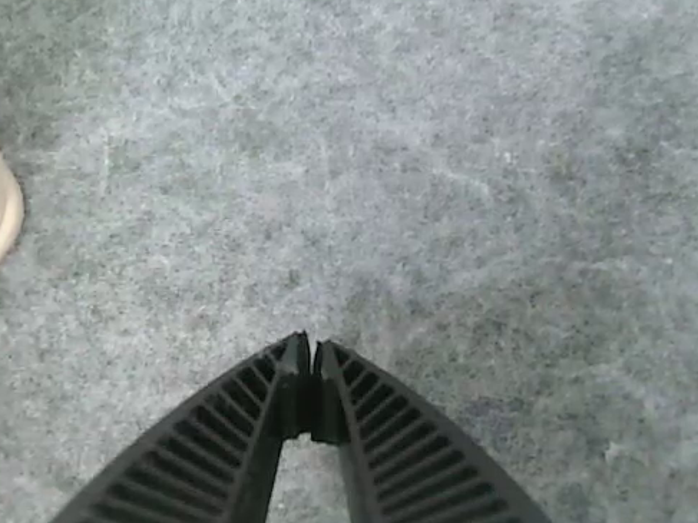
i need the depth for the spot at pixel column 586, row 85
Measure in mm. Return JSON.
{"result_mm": 162}
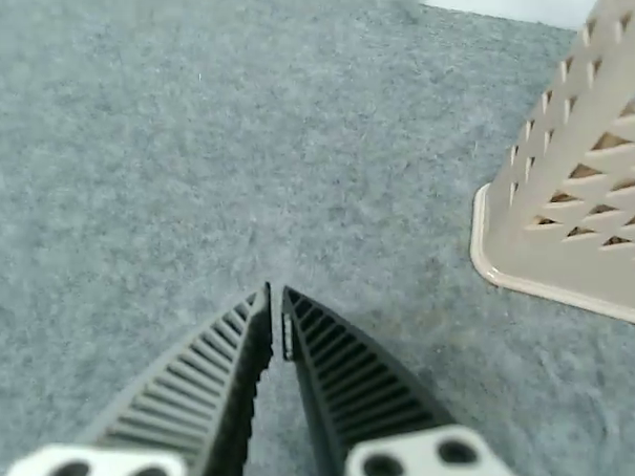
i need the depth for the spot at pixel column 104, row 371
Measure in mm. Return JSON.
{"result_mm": 197}
